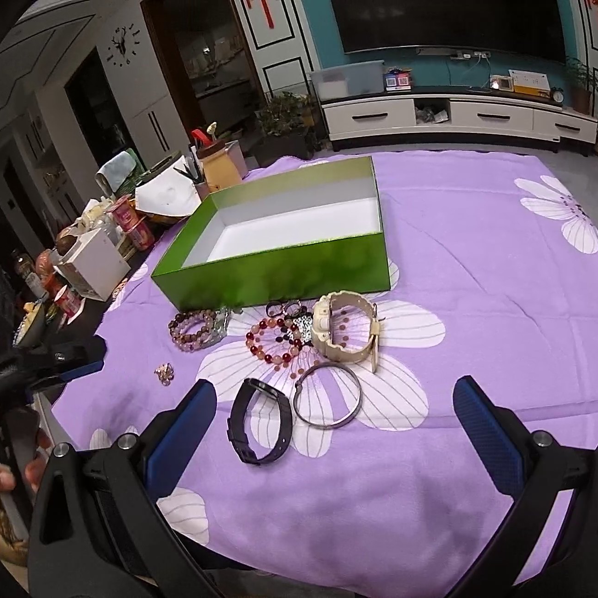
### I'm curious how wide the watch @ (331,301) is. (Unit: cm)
~5.7 cm

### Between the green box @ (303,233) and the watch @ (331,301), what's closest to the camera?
the watch

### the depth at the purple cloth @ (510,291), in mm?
~252 mm

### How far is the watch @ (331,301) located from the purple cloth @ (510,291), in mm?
~184 mm

